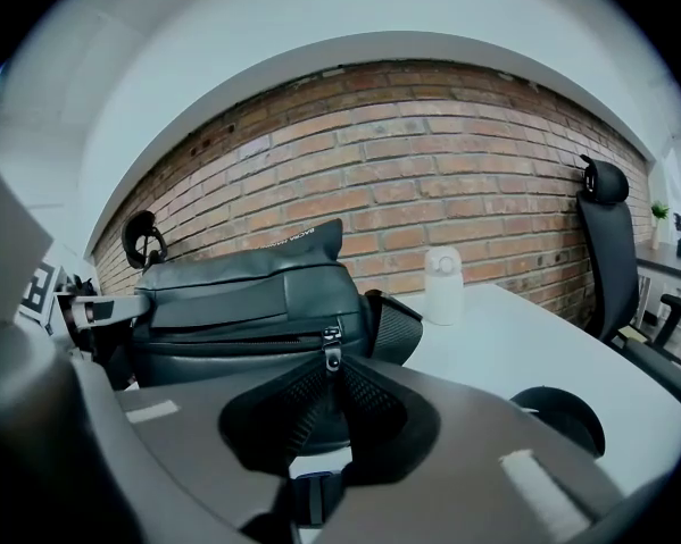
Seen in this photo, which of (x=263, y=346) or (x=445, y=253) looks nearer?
(x=263, y=346)

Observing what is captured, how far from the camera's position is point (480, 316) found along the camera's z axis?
0.919 feet

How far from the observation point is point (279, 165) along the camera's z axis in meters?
0.42

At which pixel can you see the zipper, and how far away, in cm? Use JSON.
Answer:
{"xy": [238, 339], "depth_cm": 12.0}

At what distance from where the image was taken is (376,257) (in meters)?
0.43

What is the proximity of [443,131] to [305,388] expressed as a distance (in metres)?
0.58

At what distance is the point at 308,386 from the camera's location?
0.274ft

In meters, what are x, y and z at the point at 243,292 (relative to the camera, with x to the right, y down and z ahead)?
(-0.078, 0.017, 0.128)

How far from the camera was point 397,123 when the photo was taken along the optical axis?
0.35 m

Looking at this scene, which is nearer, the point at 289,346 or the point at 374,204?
the point at 289,346

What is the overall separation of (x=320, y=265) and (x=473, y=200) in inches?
18.44

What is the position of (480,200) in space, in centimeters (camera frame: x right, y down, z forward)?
(36.7, -18.9, 36.1)

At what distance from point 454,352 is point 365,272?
0.28m

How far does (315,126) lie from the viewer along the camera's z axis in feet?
1.25

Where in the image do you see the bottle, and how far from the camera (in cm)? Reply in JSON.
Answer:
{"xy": [443, 283], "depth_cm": 25.8}

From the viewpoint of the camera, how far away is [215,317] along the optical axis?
0.424 feet

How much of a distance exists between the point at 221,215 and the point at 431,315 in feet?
2.08

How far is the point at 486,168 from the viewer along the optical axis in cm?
33.8

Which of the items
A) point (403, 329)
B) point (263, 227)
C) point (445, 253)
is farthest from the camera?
point (263, 227)
